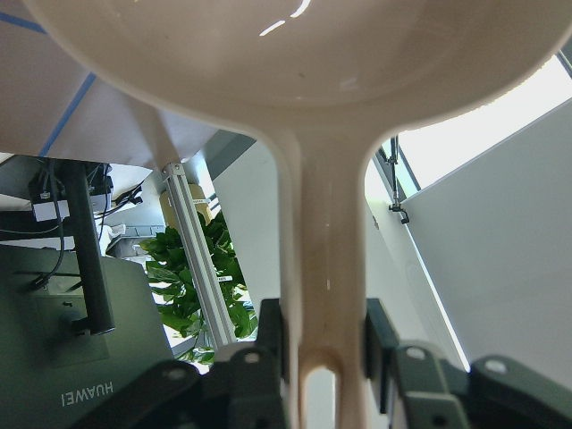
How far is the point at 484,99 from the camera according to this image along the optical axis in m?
0.145

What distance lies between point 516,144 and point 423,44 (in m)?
1.496

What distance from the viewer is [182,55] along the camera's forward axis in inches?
7.13

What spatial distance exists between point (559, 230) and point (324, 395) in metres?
1.508

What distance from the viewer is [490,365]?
103 millimetres

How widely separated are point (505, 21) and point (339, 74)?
72 mm

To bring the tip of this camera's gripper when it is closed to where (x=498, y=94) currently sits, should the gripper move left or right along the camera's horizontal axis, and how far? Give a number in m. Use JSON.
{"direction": "right", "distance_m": 0.060}

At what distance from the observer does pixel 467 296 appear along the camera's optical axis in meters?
1.618

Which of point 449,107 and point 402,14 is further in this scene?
point 402,14

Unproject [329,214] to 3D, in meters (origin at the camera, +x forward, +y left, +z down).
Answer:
(0.140, -0.012, 0.000)

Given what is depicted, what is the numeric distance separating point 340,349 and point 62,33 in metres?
0.138

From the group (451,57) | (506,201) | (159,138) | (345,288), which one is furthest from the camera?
(506,201)

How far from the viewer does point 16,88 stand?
0.491 meters

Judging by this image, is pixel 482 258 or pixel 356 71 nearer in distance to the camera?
pixel 356 71

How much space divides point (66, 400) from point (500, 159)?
1.495 meters

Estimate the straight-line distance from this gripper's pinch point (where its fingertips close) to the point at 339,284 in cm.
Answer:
2.6

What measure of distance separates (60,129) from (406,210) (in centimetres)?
147.4

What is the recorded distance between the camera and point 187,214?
0.774m

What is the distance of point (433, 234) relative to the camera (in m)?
1.718

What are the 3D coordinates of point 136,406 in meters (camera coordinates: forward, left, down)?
(0.089, 0.033, 0.041)

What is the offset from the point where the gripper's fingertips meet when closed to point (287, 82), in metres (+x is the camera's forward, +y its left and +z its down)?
(0.034, 0.014, -0.099)

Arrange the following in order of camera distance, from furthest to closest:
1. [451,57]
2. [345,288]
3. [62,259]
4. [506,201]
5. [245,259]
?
[245,259], [506,201], [62,259], [451,57], [345,288]

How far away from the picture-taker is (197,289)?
732mm

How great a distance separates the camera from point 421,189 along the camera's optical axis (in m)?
1.940

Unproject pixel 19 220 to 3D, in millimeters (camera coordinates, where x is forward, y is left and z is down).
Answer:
(843, 555, 13)

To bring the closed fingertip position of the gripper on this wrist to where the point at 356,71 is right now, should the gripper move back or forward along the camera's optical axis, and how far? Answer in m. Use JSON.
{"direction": "forward", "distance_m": 0.034}

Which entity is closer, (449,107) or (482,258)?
(449,107)
